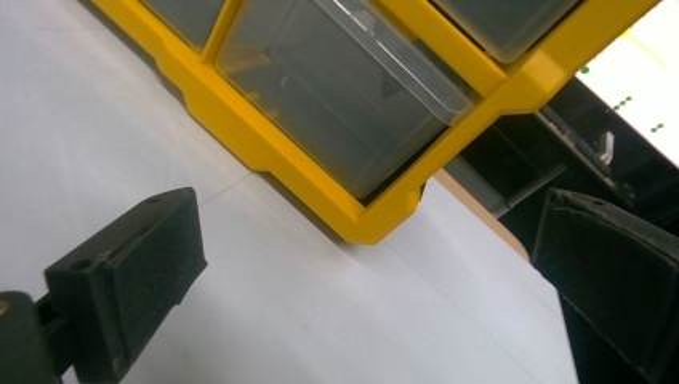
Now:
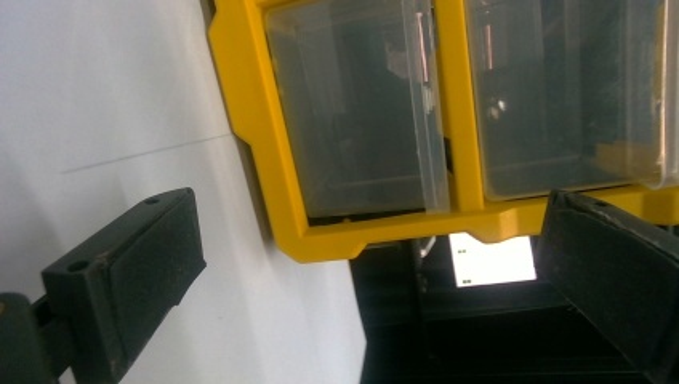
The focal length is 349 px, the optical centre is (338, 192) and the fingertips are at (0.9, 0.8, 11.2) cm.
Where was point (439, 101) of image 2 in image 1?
[377, 14]
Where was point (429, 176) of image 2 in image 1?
[424, 90]
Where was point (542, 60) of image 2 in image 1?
out of view
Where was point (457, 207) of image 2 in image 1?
[476, 94]
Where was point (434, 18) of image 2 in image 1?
out of view
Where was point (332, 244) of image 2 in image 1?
[386, 209]
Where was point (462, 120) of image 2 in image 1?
[416, 13]
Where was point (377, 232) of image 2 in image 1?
[416, 173]
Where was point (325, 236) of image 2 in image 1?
[375, 205]
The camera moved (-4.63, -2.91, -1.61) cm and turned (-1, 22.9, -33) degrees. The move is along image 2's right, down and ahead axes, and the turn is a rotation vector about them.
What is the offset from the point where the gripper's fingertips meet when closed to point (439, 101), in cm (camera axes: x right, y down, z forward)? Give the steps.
Match in image 1: (377, 14)
Lens distortion: small
Without the rotation = (377, 14) rotated by (1, -22.9, 33) degrees = (336, 21)
Disparity in x = 336 - 439 = -103 px
Pixels from centre = 336 - 338 = -2 px
Depth = (focal length * move right - pixels from centre * move ahead) / disparity = (349 * (-4.63) - (-2) * (-1.61)) / (-103) = (-1615.87 - 3.22) / (-103) = -1619.09 / (-103) = 15.7 cm
Right of the camera = (x - centre x) * depth / focal length = (439 - 338) * 15.7 / 349 = 4.5 cm
Down from the camera = (y - centre y) * depth / focal length = (101 - 192) * 15.7 / 349 = -4.1 cm
From the fingertips = (right, down, depth) - fingertips = (4.5, -4.1, 15.7) - (0.9, 0.8, 11.2) = (3.6, -4.9, 4.5) cm
Between the fingers? no
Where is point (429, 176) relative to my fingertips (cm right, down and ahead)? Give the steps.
Match in image 1: (424, 90)
Lens distortion: small
Without the rotation = (424, 90) rotated by (1, -22.9, 33) degrees = (332, 111)
Disparity in x = 332 - 429 = -97 px
Pixels from centre = 332 - 338 = -6 px
Depth = (focal length * move right - pixels from centre * move ahead) / disparity = (349 * (-4.63) - (-6) * (-1.61)) / (-97) = (-1615.87 - 9.66) / (-97) = -1625.53 / (-97) = 16.8 cm
Right of the camera = (x - centre x) * depth / focal length = (429 - 338) * 16.8 / 349 = 4.4 cm
Down from the camera = (y - centre y) * depth / focal length = (176 - 192) * 16.8 / 349 = -0.8 cm
From the fingertips = (right, down, depth) - fingertips = (4.4, -0.8, 16.8) - (0.9, 0.8, 11.2) = (3.5, -1.6, 5.6) cm
Between the fingers? no
